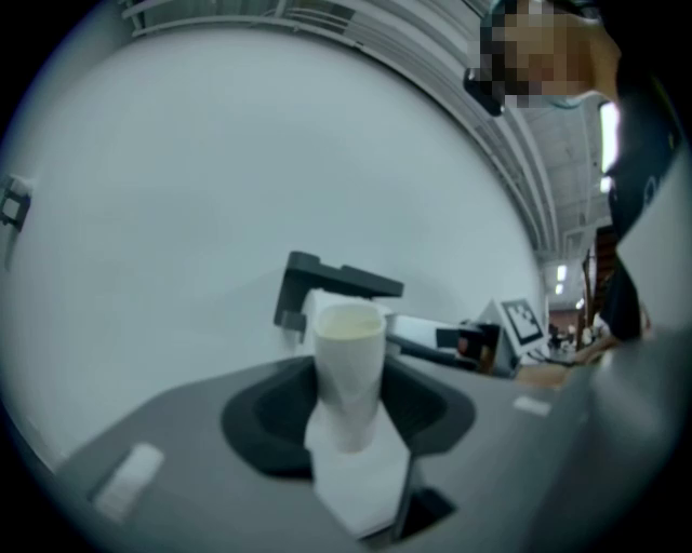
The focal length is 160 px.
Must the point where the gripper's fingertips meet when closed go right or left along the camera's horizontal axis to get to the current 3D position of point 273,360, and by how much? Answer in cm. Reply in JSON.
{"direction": "left", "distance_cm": 12.6}

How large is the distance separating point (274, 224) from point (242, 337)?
0.189m

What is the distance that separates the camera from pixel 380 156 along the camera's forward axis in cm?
38.5

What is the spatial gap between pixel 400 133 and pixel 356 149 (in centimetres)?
27.3

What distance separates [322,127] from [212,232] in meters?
0.353

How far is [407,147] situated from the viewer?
45.3 cm

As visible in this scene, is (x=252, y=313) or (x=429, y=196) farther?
(x=429, y=196)

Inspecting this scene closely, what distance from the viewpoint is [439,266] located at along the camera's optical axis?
0.421m

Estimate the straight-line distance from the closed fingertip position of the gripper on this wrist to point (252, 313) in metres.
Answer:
0.192

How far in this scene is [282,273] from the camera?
0.829 ft

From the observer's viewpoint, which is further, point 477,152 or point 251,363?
point 477,152

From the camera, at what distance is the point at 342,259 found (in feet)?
0.979

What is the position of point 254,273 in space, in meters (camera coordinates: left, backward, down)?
(0.145, -0.235, -0.003)

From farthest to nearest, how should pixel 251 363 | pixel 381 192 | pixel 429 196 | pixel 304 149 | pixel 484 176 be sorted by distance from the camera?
pixel 484 176, pixel 429 196, pixel 381 192, pixel 304 149, pixel 251 363

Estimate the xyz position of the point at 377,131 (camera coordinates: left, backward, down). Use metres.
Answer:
(-0.094, -0.404, -0.451)

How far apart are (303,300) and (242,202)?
197 millimetres

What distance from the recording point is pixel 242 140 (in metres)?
0.239

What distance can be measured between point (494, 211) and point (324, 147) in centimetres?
111.6

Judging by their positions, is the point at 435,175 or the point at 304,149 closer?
the point at 304,149

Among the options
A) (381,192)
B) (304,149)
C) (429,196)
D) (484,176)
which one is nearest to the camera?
(304,149)

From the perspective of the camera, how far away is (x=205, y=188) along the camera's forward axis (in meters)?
0.208

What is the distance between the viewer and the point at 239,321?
21.7 centimetres

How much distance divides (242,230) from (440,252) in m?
0.482

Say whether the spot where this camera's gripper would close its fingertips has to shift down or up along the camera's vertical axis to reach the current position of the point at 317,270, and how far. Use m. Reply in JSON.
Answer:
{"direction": "up", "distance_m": 0.059}

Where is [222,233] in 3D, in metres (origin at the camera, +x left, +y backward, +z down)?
(0.199, -0.218, -0.067)

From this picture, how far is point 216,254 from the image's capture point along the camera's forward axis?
0.696 ft

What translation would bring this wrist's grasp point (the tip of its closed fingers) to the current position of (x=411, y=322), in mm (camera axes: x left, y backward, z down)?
(-53, -38, -9)
